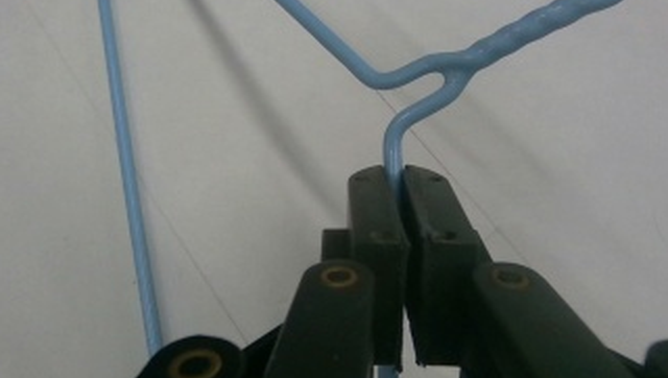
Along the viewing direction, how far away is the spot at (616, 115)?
0.175 m
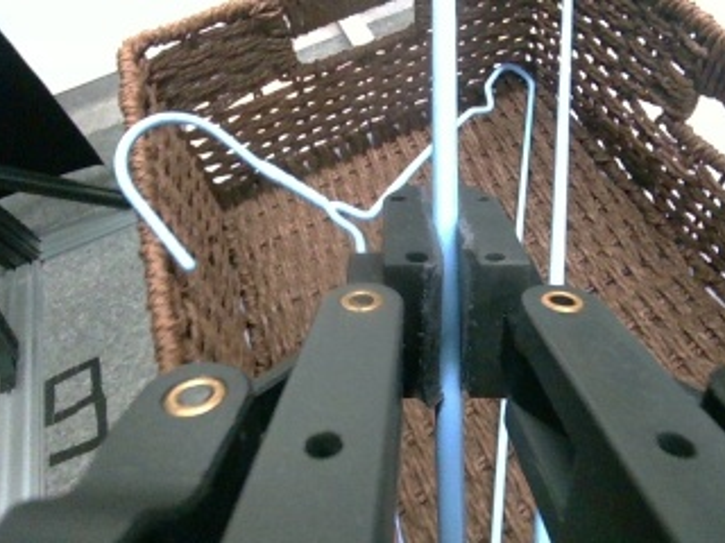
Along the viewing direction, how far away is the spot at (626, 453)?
0.050 m
